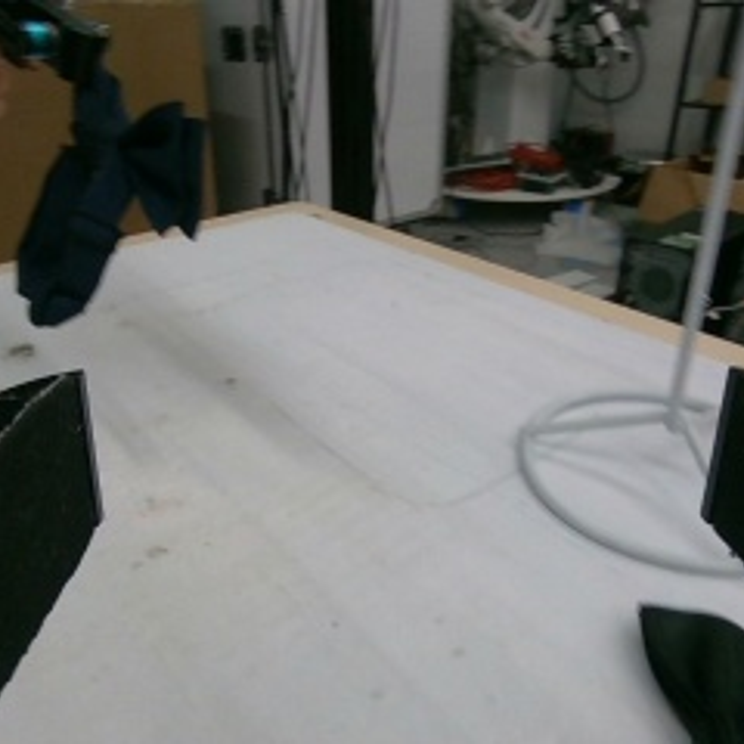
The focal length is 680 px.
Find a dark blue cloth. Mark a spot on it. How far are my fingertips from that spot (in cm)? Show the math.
Where the fingertips would meet: pixel (382, 409), depth ~ 11.2 cm
Dark blue cloth: pixel (128, 162), depth ~ 27.8 cm
Ahead = object depth - fingertip depth = 27.8 - 11.2 = 16.6 cm
Right of the fingertips ~ -9.2 cm
Down from the fingertips ~ -9.2 cm
Distance = sqrt(ahead**2 + right**2 + down**2) = sqrt(16.6**2 + (-9.2)**2 + (-9.2)**2) = 21.1 cm
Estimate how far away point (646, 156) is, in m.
3.181
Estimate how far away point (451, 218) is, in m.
3.045
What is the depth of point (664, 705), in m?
0.212
